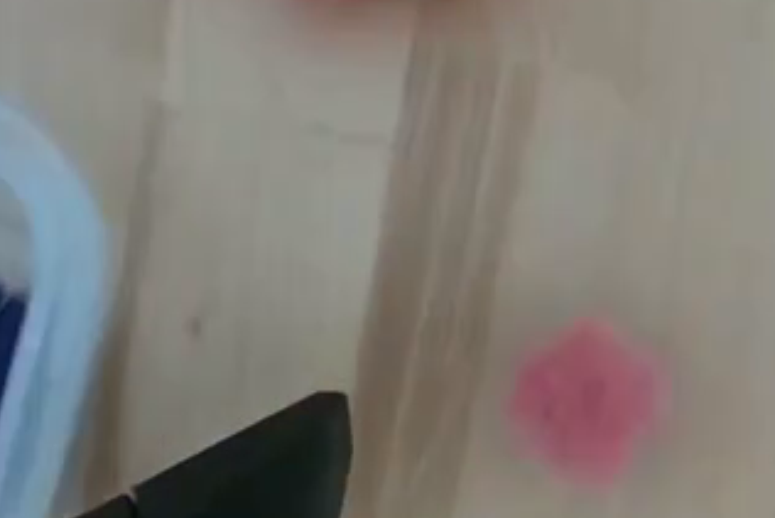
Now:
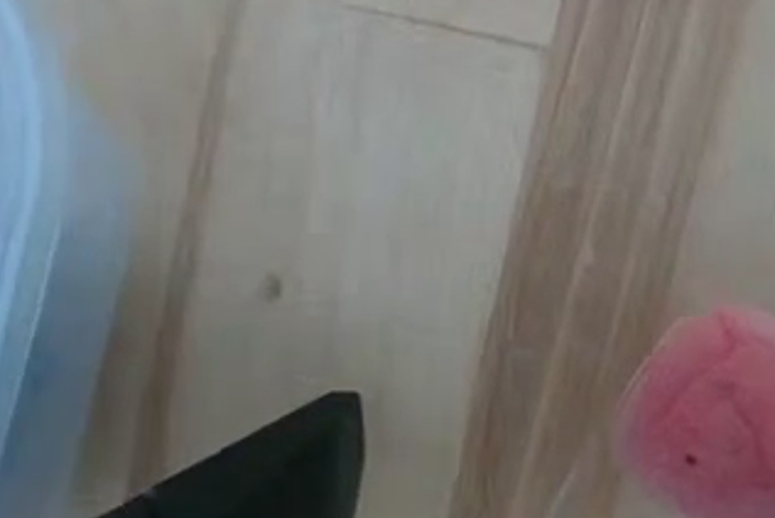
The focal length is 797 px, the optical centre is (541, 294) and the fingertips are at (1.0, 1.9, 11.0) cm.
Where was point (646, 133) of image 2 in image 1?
[468, 198]
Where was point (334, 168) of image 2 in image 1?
[239, 235]
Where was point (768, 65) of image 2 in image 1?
[551, 146]
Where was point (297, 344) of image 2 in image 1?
[218, 368]
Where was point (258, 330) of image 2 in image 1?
[186, 359]
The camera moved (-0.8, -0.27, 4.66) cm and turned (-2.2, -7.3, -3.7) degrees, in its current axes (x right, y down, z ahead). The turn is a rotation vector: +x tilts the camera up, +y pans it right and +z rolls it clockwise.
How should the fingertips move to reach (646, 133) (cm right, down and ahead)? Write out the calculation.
In image 1: (468, 198)
Lens distortion: small
Without the rotation = (468, 198) rotated by (2.2, 7.3, 3.7) degrees = (577, 166)
Disparity in x = 577 - 646 = -69 px
Pixels from centre = 577 - 541 = 36 px
Depth = (focal length * move right - pixels from centre * move ahead) / disparity = (797 * (-0.8) - 36 * 4.66) / (-69) = (-637.6 - 167.76) / (-69) = -805.36 / (-69) = 11.7 cm
Right of the camera = (x - centre x) * depth / focal length = (646 - 541) * 11.7 / 797 = 1.5 cm
Down from the camera = (y - centre y) * depth / focal length = (133 - 294) * 11.7 / 797 = -2.4 cm
From the fingertips = (right, down, depth) - fingertips = (1.5, -2.4, 11.7) - (1.0, 1.9, 11.0) = (0.5, -4.3, 0.7) cm
Between the fingers? no
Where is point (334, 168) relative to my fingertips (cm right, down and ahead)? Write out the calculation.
In image 1: (239, 235)
Lens distortion: small
Without the rotation = (239, 235) rotated by (2.2, 7.3, 3.7) degrees = (355, 191)
Disparity in y = 191 - 168 = 23 px
Pixels from centre = 191 - 294 = -103 px
Depth = (focal length * move down - pixels from centre * move ahead) / disparity = (797 * (-0.27) - (-103) * 4.66) / 23 = (-215.19 - (-479.98)) / 23 = 264.79 / 23 = 11.5 cm
Right of the camera = (x - centre x) * depth / focal length = (334 - 541) * 11.5 / 797 = -3.0 cm
Down from the camera = (y - centre y) * depth / focal length = (168 - 294) * 11.5 / 797 = -1.8 cm
From the fingertips = (right, down, depth) - fingertips = (-3.0, -1.8, 11.5) - (1.0, 1.9, 11.0) = (-4.0, -3.7, 0.5) cm
Between the fingers? no
